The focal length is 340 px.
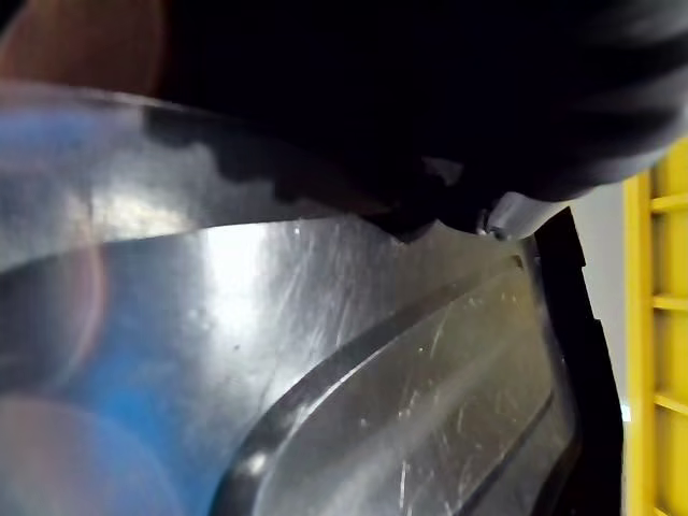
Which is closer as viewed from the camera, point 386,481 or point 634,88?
point 634,88

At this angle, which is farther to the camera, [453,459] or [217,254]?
[453,459]

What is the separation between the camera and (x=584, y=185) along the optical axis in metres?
0.066

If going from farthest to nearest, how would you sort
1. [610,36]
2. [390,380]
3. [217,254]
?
1. [390,380]
2. [217,254]
3. [610,36]

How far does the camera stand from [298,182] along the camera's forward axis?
0.078 meters

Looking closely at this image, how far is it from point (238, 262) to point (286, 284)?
0.012 m

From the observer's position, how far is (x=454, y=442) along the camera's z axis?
107mm

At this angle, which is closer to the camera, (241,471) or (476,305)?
(241,471)

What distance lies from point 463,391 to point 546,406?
7.2 cm

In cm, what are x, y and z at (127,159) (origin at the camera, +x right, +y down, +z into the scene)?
(-3.9, -2.0, 5.8)

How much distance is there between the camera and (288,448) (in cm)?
7.0

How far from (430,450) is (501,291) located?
74 millimetres

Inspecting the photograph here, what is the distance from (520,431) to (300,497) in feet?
0.342

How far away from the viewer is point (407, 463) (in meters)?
0.092

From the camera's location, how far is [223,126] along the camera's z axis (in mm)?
69

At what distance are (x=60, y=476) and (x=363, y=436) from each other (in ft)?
0.192

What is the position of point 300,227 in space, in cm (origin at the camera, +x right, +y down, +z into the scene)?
(-1.2, -1.2, 7.9)

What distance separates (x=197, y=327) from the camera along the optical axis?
0.205 ft

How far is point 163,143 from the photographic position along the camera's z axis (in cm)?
6.2

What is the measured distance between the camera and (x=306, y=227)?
8.0 centimetres

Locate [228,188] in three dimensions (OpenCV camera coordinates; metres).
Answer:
(-0.025, -0.018, 0.069)

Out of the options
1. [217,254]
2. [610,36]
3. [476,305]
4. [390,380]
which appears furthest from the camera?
[476,305]

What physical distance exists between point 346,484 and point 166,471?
4.0cm
